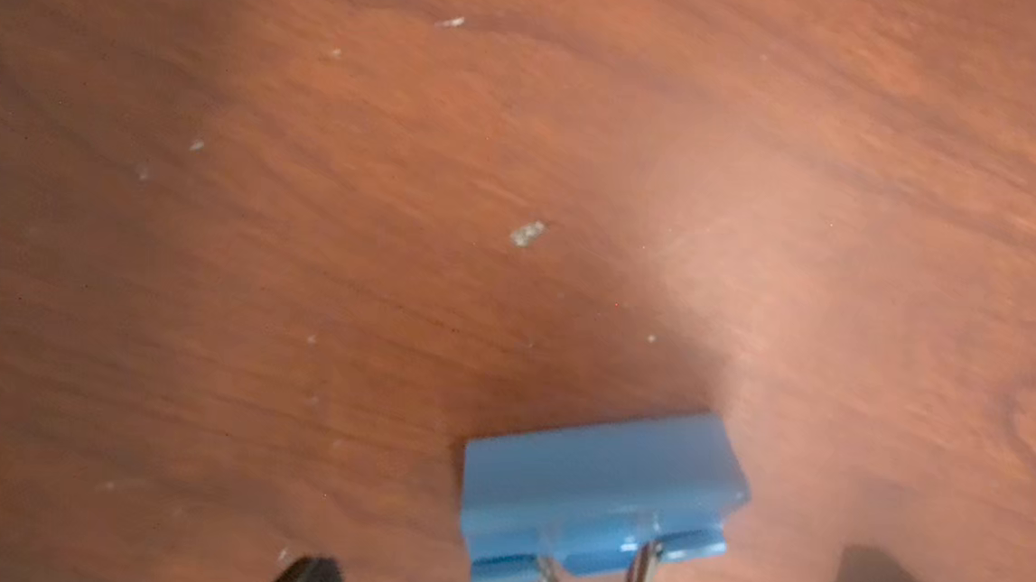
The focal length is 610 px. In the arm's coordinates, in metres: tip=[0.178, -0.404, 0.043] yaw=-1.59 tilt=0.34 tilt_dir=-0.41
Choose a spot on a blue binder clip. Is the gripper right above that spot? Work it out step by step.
Blue binder clip: at (600, 485)
Going straight down, the gripper lands at: (584, 501)
Offset right in the image ~ 0.004 m
Offset up in the image ~ 0.001 m
Image right, in the arm's axes = (cos(yaw), sin(yaw)) = (cos(-1.59), sin(-1.59)) = (-0.019, -1.000)
Image up, in the arm's axes = (-sin(yaw), cos(yaw)) = (1.000, -0.019)
Move = offset right * image right + offset up * image up = 0.004 * (-0.019, -1.000) + 0.001 * (1.000, -0.019) = (0.001, -0.004) m
Goal = tip + move = (0.178, -0.404) + (0.001, -0.004) = (0.179, -0.408) m
Length of the move = sqrt(0.001**2 + (-0.004)**2) = 0.004 m
Lined up (within 0.02 m)? 0.004 < 0.02, so yes
